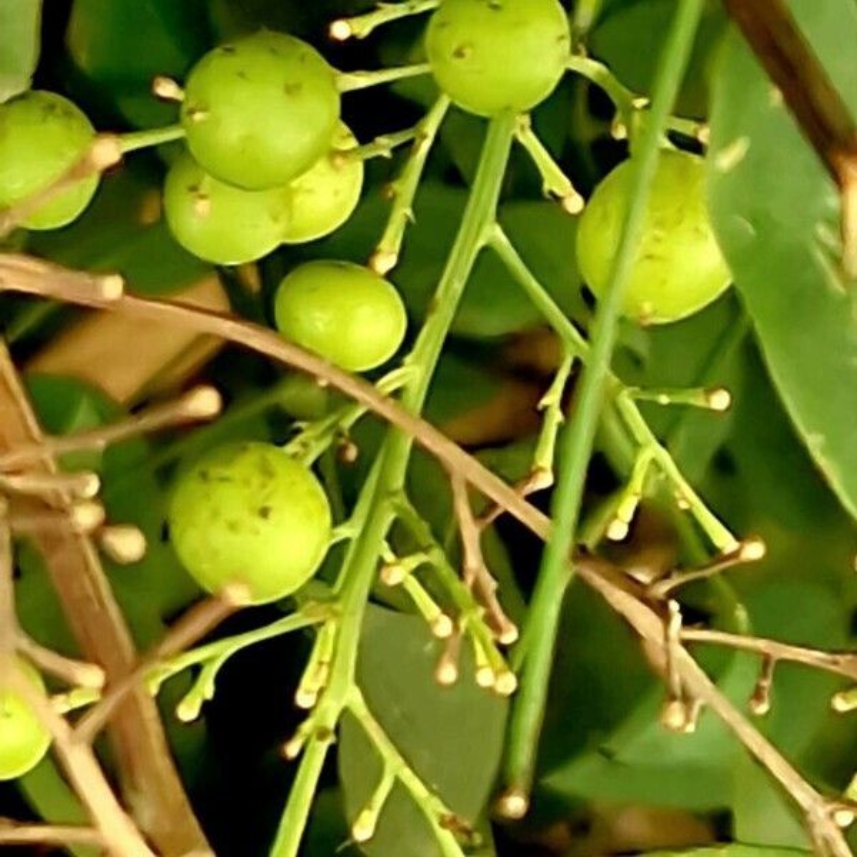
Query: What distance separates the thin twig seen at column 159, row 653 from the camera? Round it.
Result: 0.13 m
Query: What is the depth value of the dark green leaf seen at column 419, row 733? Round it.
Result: 0.16 m
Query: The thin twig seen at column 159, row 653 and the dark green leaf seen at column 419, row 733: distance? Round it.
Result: 0.03 m
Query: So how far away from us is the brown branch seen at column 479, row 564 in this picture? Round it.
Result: 0.14 m
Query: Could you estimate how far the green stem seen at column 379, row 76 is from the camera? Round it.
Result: 0.14 m
